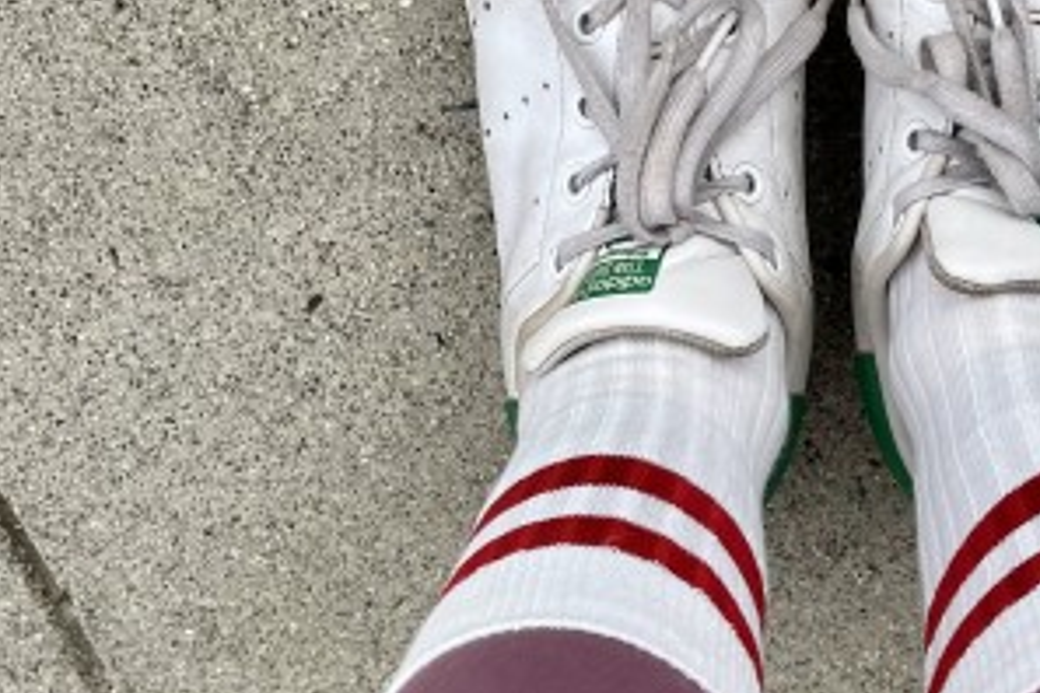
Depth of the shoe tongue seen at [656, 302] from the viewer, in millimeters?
about 575mm
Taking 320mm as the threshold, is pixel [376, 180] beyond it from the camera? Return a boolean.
true
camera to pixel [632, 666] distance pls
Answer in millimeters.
about 468mm
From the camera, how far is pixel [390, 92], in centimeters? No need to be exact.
about 64cm
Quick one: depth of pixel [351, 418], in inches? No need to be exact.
about 26in
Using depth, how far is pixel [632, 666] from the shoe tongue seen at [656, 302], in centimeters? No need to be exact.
about 13cm
